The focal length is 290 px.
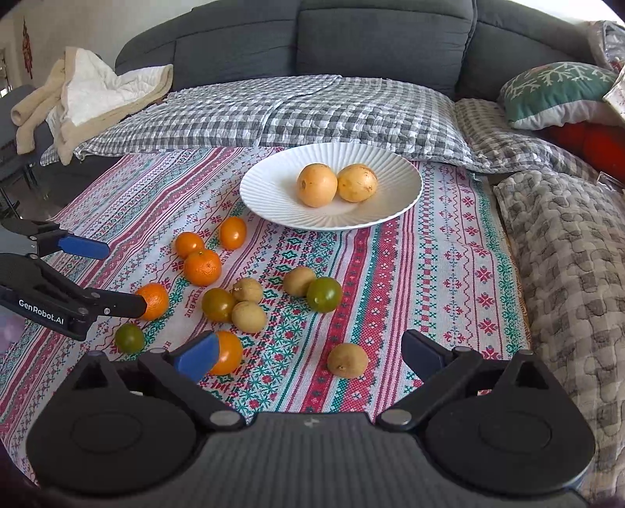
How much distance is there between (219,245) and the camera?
0.317 meters

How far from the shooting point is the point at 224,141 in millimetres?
507

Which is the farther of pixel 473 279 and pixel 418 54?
pixel 418 54

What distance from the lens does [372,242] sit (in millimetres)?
285

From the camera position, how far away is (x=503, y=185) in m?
0.311

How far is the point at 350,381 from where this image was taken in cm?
19.4

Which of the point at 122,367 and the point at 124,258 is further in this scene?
the point at 124,258

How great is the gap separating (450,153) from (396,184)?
128 millimetres

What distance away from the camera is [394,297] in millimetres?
241

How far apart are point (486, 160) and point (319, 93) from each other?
42.8 cm

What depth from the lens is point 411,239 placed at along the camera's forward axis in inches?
10.91

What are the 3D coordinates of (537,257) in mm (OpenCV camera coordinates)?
(241, -8, 239)

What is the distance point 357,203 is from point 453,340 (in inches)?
7.90

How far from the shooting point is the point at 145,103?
3.055ft

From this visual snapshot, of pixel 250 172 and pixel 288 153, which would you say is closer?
pixel 250 172

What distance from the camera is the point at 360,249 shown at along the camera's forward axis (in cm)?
28.9

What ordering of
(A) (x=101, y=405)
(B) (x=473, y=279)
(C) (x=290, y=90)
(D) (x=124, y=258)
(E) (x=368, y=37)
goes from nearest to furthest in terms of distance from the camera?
(A) (x=101, y=405) → (B) (x=473, y=279) → (D) (x=124, y=258) → (C) (x=290, y=90) → (E) (x=368, y=37)

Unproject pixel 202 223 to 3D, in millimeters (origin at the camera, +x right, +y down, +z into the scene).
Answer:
(-136, -52, 348)

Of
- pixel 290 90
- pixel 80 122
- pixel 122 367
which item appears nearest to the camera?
pixel 122 367

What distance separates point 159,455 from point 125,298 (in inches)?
7.09

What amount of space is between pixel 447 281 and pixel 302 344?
5.62 inches

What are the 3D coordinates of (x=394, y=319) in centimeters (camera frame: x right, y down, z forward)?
(6.7, 4.3, 22.3)

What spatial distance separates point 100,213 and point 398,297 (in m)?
0.483
